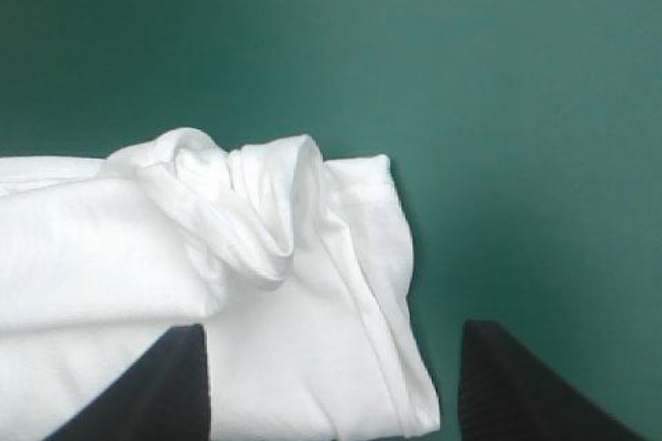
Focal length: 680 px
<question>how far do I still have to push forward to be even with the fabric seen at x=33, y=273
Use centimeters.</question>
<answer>Roughly 13.4 centimeters.</answer>
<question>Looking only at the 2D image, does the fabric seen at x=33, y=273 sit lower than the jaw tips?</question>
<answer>No.</answer>
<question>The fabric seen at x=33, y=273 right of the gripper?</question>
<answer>No.</answer>
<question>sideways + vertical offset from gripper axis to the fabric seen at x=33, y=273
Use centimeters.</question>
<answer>Left 11.2 centimeters, down 5.0 centimeters.</answer>
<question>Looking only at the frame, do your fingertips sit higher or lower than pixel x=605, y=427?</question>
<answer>Higher.</answer>
